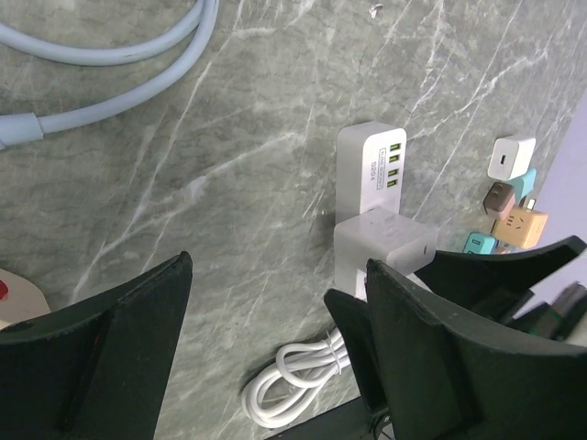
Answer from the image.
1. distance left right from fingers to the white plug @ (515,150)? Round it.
Right 29 centimeters
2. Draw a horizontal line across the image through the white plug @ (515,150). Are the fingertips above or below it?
Below
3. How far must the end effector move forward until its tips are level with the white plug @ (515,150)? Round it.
29 centimeters
